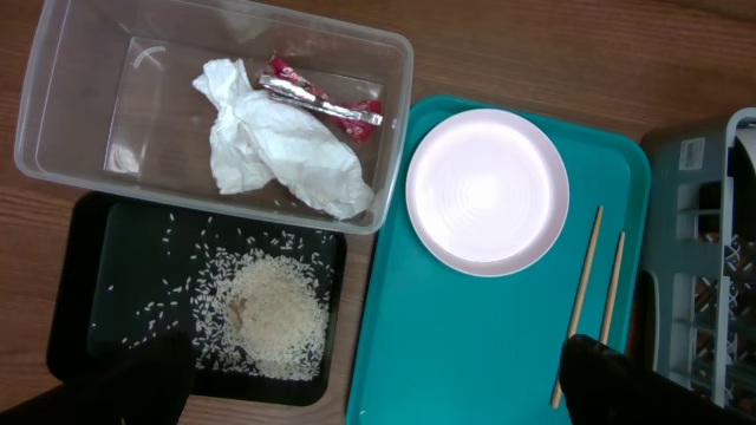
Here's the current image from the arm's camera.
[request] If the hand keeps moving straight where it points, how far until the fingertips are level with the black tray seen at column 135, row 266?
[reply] 27.0 cm
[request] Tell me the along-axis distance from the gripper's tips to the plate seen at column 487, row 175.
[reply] 34.8 cm
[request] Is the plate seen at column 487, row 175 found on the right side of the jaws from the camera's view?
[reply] yes
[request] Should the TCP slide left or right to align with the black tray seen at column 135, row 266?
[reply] left
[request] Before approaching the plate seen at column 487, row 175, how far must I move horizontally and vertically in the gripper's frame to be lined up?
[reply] 12.3 cm right / 8.3 cm down
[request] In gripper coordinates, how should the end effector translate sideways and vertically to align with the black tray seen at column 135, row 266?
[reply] 26.3 cm left / 15.8 cm down
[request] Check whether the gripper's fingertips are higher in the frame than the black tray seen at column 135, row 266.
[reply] no
